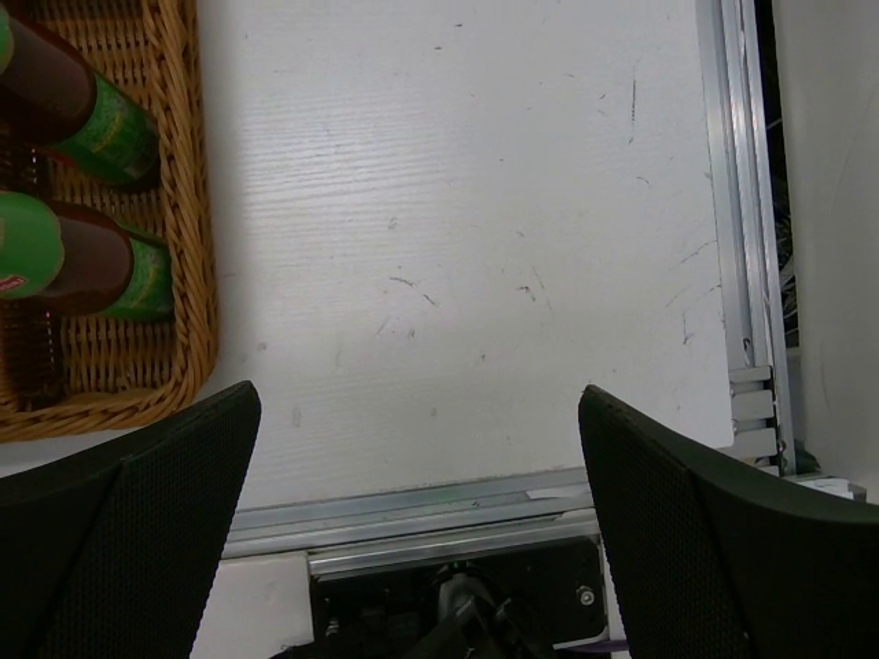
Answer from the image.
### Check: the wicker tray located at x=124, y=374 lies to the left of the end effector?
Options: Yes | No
Yes

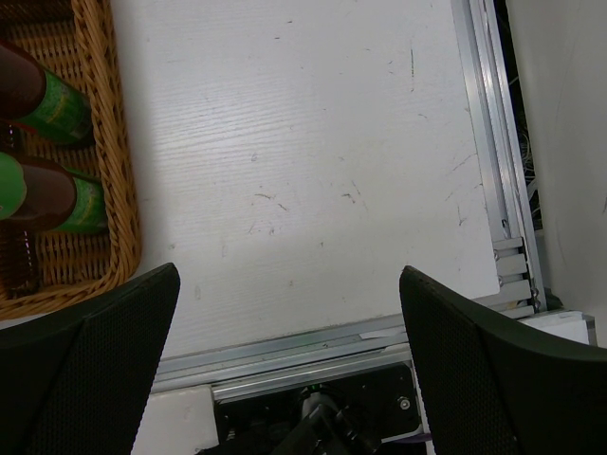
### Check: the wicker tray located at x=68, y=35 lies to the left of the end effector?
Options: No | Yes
Yes

